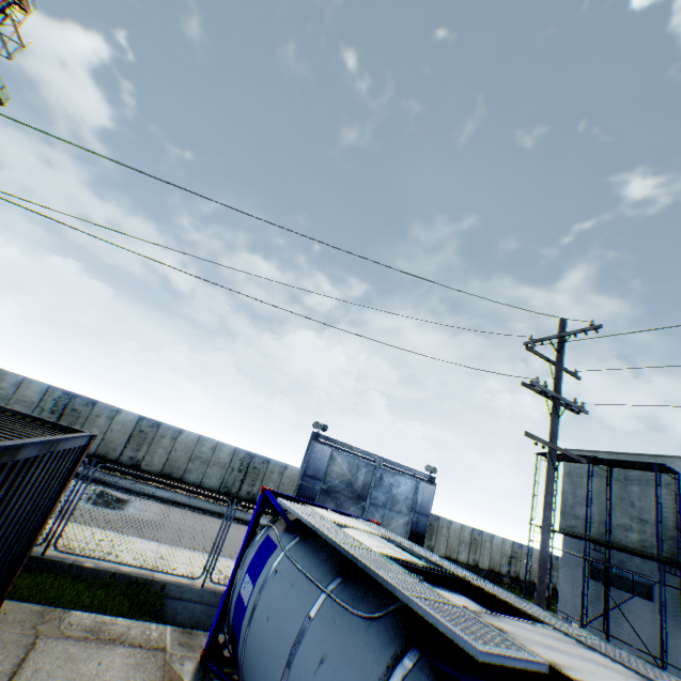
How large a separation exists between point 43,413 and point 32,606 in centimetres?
1690

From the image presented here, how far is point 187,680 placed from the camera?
5571 mm

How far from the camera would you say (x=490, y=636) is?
8.23ft

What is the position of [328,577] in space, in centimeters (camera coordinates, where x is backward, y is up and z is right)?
(-428, -298, -15)

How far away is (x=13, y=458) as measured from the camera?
3.44 m

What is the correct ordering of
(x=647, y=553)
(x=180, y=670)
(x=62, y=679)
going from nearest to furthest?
(x=62, y=679)
(x=180, y=670)
(x=647, y=553)

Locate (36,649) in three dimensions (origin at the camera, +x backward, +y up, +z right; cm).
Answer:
(-516, -469, -459)

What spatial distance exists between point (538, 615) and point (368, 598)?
1.99m

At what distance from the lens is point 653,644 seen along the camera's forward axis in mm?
16031

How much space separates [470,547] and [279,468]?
18.3m

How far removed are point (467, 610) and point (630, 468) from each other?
72.5ft

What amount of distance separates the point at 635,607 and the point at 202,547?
2111cm

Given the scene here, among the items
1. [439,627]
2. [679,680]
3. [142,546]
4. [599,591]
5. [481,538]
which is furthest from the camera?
[481,538]

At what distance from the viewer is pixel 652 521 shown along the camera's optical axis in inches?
700

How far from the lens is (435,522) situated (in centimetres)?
2797

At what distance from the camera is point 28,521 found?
5092 millimetres

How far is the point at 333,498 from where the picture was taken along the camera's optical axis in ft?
80.7

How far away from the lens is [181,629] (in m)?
6.91

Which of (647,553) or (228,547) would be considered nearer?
(228,547)

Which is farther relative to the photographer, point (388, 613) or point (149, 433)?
point (149, 433)

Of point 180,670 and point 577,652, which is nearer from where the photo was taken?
point 577,652

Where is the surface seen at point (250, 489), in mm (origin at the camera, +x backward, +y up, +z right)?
(-22487, -9857, -5915)

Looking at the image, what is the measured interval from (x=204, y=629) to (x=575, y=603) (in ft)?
69.1
